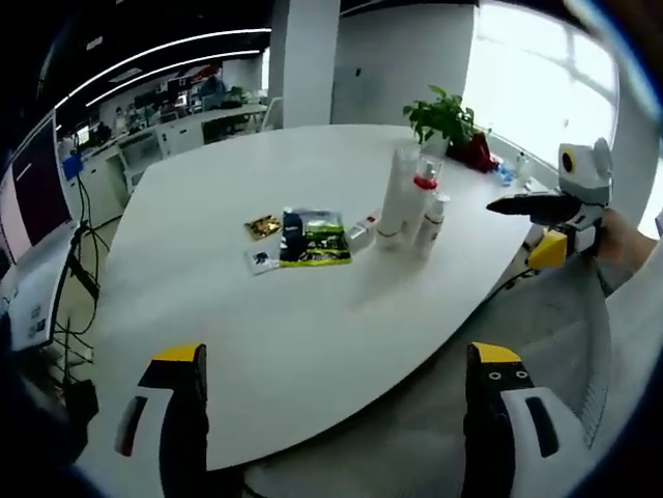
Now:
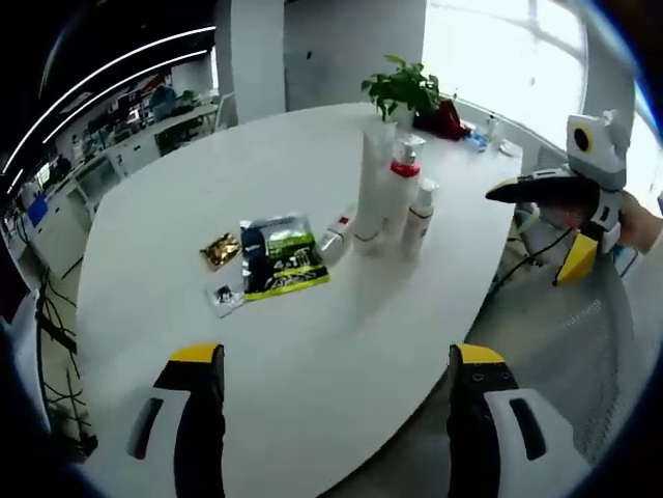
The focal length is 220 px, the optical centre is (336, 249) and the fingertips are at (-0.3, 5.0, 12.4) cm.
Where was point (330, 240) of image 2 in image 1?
[358, 232]
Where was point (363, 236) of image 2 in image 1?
[384, 232]
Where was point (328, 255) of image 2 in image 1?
[355, 243]
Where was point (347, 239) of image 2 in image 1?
[371, 233]
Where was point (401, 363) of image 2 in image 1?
[400, 337]
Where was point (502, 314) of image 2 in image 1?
[499, 314]
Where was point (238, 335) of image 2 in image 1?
[268, 293]
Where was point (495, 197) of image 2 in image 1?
[494, 208]
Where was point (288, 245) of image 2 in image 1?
[322, 231]
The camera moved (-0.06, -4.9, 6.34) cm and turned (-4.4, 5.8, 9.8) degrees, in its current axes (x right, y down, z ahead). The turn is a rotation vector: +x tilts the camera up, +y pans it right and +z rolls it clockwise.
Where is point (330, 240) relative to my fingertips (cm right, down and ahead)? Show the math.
Same point in image 1: (358, 232)
Lens distortion: small
With the camera's turn undone = (358, 232) rotated by (4.4, -5.8, -9.8) degrees = (331, 213)
Parallax in y = 213 − 240 = -27 px
Pixels from centre = 213 − 249 = -36 px
Depth = (focal length × move down − pixels from centre × move ahead) / parallax = (220 × (-4.9) − (-36) × 6.34) / (-27) = (-1078 − (-228.24)) / (-27) = -849.76 / (-27) = 31.5 cm
Right of the camera = (x − centre x) × depth / focal length = (330 − 336) × 31.5 / 220 = -0.9 cm
Down from the camera = (y − centre y) × depth / focal length = (240 − 249) × 31.5 / 220 = -1.3 cm
Offset = (right, down, depth) − fingertips = (-0.9, -1.3, 31.5) − (-0.3, 5.0, 12.4) = (-0.6, -6.3, 19.1) cm
Between the fingers? no
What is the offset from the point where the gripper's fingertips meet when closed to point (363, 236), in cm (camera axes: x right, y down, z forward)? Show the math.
Same point in image 1: (384, 232)
Lens distortion: small
With the camera's turn undone = (384, 232) rotated by (4.4, -5.8, -9.8) degrees = (357, 209)
Parallax in y = 209 − 236 = -27 px
Pixels from centre = 209 − 249 = -40 px
Depth = (focal length × move down − pixels from centre × move ahead) / parallax = (220 × (-4.9) − (-40) × 6.34) / (-27) = (-1078 − (-253.6)) / (-27) = -824.4 / (-27) = 30.5 cm
Right of the camera = (x − centre x) × depth / focal length = (363 − 336) × 30.5 / 220 = 3.7 cm
Down from the camera = (y − centre y) × depth / focal length = (236 − 249) × 30.5 / 220 = -1.8 cm
Offset = (right, down, depth) − fingertips = (3.7, -1.8, 30.5) − (-0.3, 5.0, 12.4) = (4.0, -6.8, 18.1) cm
Between the fingers? no
